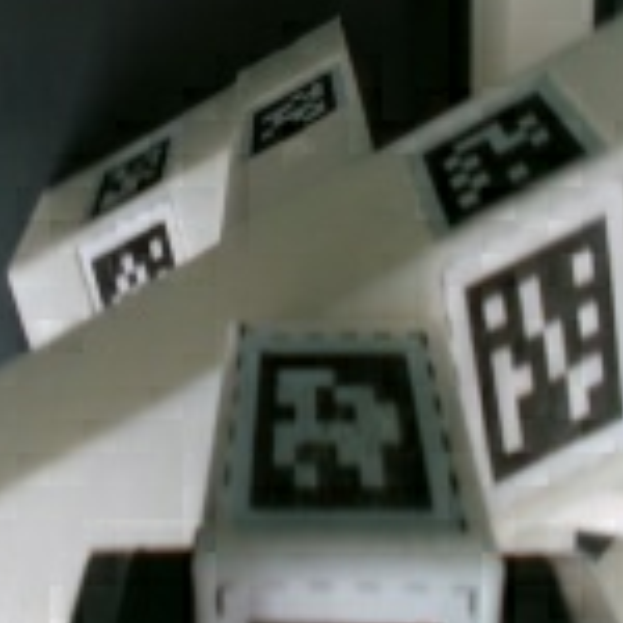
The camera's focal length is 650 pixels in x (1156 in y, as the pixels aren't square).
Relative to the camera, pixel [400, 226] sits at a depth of 10 centimeters.
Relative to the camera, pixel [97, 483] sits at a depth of 10 centimeters.
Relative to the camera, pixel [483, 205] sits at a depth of 10 centimeters.
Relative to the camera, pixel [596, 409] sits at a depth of 10 centimeters.
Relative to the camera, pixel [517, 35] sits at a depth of 16 centimeters.
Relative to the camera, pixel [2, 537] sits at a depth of 10 centimeters.
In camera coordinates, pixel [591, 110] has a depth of 10 centimeters.
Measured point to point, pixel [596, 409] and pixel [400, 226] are 3 centimeters apart.
